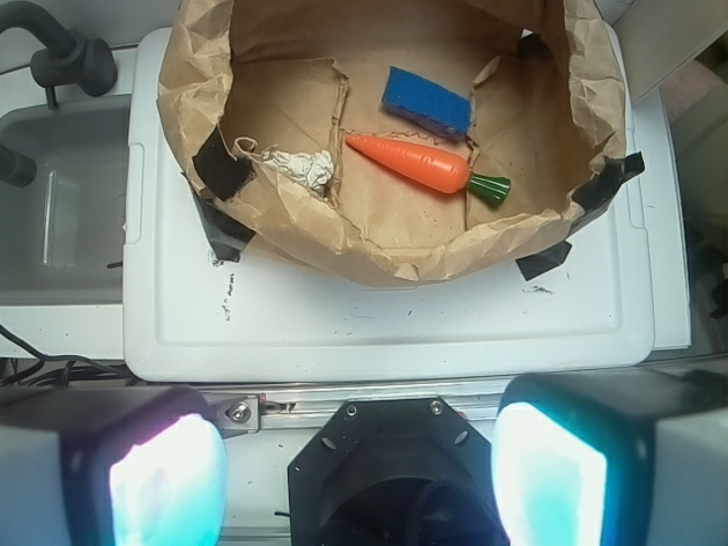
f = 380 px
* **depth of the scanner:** No scanner visible
* **the carrot camera distance:** 28.2 centimetres
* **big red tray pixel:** Not in this picture
